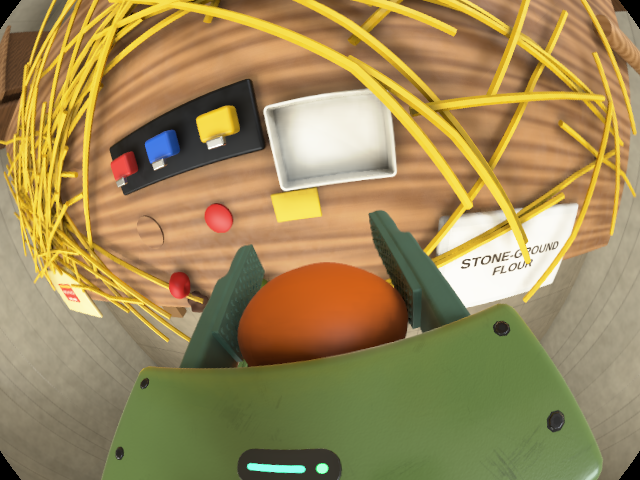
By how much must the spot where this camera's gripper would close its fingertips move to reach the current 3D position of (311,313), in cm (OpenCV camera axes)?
(0.2, 2.1, -8.3)

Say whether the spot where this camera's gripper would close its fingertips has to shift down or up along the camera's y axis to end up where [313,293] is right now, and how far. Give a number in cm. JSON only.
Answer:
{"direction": "down", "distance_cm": 1.7}

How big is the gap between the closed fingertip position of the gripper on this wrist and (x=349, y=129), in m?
0.301

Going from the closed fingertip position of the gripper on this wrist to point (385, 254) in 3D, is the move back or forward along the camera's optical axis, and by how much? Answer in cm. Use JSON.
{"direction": "back", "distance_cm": 3.7}

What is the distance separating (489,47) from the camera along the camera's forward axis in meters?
0.250

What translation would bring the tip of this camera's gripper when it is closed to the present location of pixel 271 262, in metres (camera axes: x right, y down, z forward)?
(-0.109, 0.053, 0.383)

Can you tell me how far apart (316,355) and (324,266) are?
0.036m

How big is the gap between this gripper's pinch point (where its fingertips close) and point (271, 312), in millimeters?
82

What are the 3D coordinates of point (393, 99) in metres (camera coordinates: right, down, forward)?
(0.102, -0.195, 0.268)

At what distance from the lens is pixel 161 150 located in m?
0.349

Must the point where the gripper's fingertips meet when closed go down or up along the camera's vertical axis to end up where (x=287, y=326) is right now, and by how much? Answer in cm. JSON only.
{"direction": "down", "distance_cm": 2.5}

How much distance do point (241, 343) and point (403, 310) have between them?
6.0 centimetres

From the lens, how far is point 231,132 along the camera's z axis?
33.7 centimetres

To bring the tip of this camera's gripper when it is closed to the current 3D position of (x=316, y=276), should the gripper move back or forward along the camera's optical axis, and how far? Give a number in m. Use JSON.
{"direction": "back", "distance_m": 0.069}

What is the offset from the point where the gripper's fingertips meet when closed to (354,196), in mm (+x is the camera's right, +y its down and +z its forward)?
(71, -84, 292)

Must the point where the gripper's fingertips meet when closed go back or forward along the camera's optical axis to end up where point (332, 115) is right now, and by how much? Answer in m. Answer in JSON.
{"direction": "forward", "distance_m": 0.214}

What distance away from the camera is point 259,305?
0.075 meters

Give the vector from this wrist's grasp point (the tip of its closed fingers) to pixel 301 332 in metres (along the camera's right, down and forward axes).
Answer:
(-0.001, 0.026, -0.085)

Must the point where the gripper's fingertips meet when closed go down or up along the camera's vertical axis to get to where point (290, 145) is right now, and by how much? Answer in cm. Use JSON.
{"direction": "up", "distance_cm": 17.0}

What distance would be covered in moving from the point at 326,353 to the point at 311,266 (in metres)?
0.037
